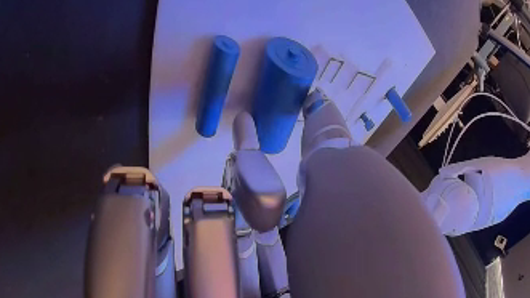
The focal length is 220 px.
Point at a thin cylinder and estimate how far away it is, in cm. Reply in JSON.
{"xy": [216, 84], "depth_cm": 10.4}
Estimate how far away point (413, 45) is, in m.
0.23
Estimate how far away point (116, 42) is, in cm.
7.0
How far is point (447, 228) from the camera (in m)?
0.34
